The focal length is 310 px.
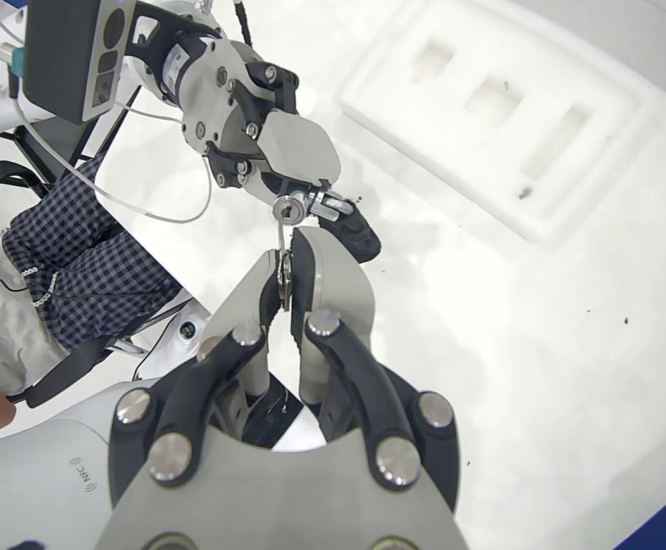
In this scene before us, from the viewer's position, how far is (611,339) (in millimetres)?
381

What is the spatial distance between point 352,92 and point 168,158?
1.116ft

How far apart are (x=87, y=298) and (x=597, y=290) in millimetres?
886

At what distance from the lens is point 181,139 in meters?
0.482

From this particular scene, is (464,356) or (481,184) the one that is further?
(464,356)

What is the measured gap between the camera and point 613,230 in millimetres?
370

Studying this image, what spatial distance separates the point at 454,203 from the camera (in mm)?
405

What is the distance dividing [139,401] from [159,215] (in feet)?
1.741

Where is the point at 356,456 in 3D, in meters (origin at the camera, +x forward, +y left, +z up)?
(0.064, -0.004, -0.036)

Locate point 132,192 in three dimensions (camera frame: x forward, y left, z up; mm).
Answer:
(513, 378, 154)

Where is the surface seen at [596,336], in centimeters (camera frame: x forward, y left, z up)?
(38.5, -31.6, -7.4)

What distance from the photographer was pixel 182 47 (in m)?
0.181

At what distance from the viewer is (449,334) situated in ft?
1.385

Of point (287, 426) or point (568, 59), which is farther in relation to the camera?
point (287, 426)

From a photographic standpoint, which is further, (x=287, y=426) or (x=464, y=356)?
(x=287, y=426)

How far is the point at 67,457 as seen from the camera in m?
0.279

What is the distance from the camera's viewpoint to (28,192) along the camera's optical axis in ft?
4.445

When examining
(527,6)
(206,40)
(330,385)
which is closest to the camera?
(330,385)

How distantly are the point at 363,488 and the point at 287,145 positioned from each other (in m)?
0.152

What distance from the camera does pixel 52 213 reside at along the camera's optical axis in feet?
1.962

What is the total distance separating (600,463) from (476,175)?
389mm

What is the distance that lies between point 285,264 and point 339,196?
0.079 meters

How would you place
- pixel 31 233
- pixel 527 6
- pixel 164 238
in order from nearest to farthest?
pixel 164 238, pixel 31 233, pixel 527 6
